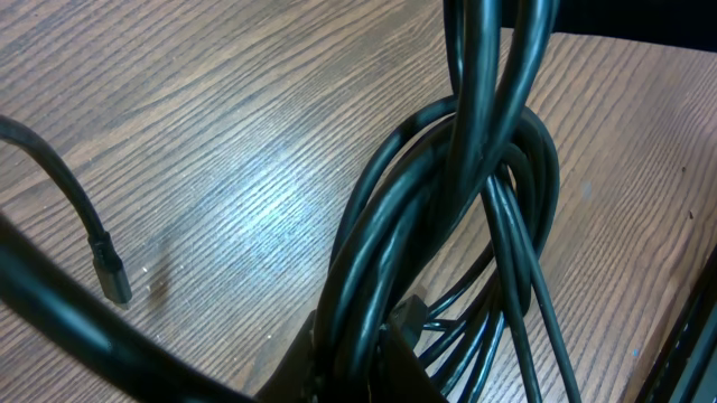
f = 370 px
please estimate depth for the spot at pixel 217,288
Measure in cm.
Around 21.1 cm.

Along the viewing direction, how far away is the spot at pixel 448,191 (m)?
0.083 m or so.

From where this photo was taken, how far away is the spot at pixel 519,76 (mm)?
Around 73 mm.

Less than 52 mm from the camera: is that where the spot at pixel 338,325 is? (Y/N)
N

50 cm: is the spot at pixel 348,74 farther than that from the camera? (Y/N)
N

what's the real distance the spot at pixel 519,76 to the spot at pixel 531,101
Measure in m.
Around 0.250 m.

